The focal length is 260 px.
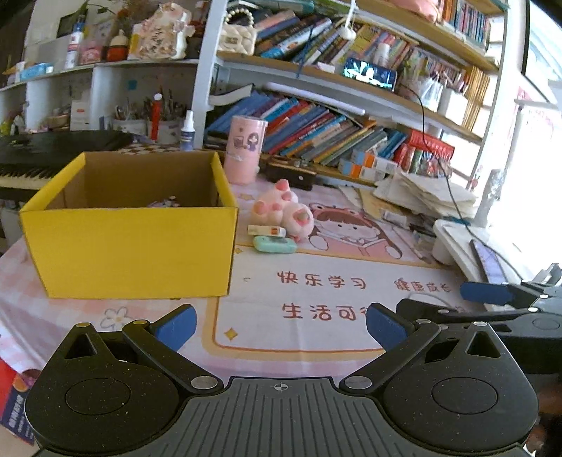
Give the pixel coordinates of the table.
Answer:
(105,313)

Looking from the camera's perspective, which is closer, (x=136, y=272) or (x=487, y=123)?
(x=136, y=272)

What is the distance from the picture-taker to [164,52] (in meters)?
0.500

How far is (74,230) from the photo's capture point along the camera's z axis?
0.622ft

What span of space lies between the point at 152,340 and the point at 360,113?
0.798 m

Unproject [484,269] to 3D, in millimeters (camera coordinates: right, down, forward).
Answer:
(366, 49, 371)

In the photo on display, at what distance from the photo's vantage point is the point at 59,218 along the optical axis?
0.177m

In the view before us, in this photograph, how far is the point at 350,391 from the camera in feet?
0.186

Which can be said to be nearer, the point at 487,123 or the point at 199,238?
the point at 199,238

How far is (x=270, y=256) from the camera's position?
39.0 cm

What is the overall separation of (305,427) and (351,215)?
0.579 meters

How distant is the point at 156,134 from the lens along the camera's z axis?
2.120 ft

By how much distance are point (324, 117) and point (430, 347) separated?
767 mm

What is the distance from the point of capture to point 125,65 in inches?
25.27

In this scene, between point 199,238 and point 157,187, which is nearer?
point 199,238

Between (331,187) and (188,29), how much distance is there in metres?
0.627

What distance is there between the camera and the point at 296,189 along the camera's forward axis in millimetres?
666

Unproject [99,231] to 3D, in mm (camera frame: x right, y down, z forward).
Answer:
(-170, -10, 201)
